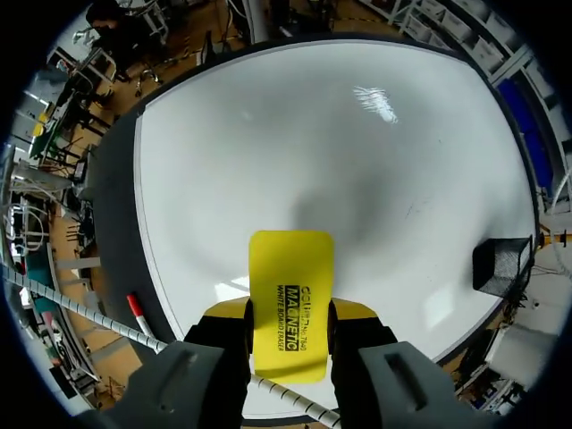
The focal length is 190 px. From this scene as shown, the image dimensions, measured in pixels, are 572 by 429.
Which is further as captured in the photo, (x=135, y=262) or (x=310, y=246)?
(x=135, y=262)

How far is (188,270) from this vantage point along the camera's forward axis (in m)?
0.20

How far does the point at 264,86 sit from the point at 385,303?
32.0cm

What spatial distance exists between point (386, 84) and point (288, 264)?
11.55 inches

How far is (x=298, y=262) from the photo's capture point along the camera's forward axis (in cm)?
9.9

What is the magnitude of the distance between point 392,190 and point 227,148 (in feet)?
0.66

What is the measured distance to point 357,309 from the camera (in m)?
0.08

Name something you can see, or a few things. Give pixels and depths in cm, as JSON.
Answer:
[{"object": "eraser", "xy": [290, 296], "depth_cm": 9.4}]

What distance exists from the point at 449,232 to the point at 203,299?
12.99 inches

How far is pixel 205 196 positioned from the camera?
8.04 inches

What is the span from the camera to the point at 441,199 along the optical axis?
0.627ft

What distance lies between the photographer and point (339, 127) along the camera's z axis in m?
0.20

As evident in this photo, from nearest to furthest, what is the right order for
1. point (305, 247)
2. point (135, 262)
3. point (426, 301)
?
point (305, 247) < point (426, 301) < point (135, 262)

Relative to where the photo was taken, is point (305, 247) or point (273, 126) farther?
point (273, 126)

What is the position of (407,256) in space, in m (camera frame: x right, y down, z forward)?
(0.138, 0.045, 0.189)

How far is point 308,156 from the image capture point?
0.662ft

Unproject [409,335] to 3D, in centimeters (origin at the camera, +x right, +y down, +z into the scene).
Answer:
(16.1, 15.8, 18.1)

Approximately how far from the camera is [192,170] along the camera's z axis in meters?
0.21
